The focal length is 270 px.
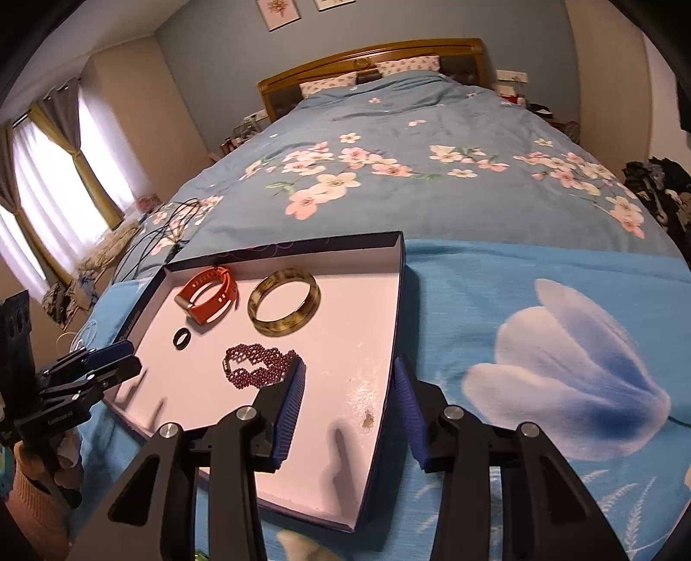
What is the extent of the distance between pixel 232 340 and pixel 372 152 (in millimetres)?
609

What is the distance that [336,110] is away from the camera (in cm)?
110.5

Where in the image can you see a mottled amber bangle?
(284, 307)

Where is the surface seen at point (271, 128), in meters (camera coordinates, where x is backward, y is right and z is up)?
(-1.340, -0.462, 1.047)

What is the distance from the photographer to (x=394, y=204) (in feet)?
1.276

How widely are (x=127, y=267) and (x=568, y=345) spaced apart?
1.104 meters

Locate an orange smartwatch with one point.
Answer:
(208, 294)

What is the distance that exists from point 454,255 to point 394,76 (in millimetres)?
1798

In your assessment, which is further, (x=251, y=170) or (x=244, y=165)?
(x=244, y=165)

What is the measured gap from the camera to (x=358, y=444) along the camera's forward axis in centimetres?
12.9

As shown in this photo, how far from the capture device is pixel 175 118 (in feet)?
5.827

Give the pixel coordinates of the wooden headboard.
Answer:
(372, 65)

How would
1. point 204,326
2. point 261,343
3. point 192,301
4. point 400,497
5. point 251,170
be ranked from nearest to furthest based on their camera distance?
point 400,497
point 261,343
point 204,326
point 192,301
point 251,170

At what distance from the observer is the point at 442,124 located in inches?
28.77

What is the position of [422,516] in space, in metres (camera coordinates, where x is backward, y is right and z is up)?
(-0.093, 0.037, -0.107)

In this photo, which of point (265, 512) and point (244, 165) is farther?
point (244, 165)

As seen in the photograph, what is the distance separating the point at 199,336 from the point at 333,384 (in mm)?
144

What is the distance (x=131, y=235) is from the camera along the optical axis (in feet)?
5.364

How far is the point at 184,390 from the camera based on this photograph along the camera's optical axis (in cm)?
18.2

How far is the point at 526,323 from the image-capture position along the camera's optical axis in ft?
0.466

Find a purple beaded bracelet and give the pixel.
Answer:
(257,366)

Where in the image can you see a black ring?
(182, 337)

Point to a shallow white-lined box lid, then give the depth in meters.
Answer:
[328, 488], 0.115 meters
